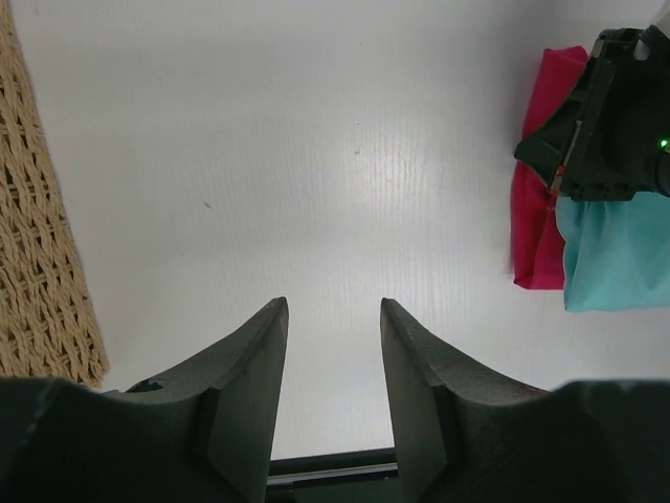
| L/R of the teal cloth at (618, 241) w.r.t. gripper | right |
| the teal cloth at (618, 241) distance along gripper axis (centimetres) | 10.7 |
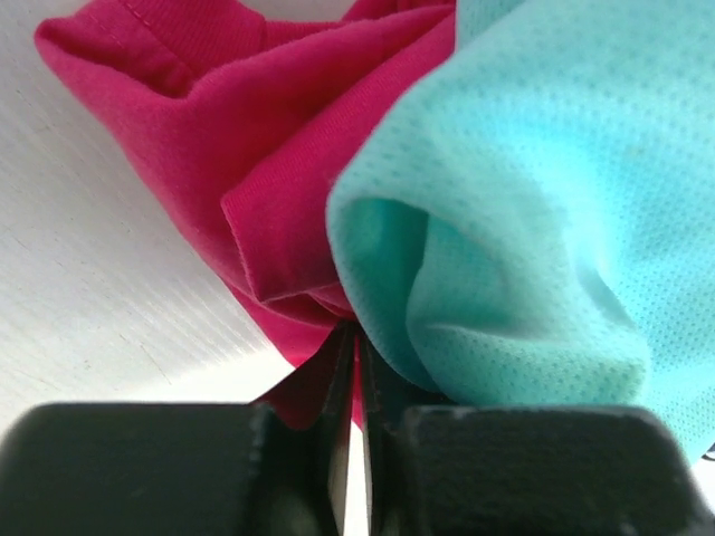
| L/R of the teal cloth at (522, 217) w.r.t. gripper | right |
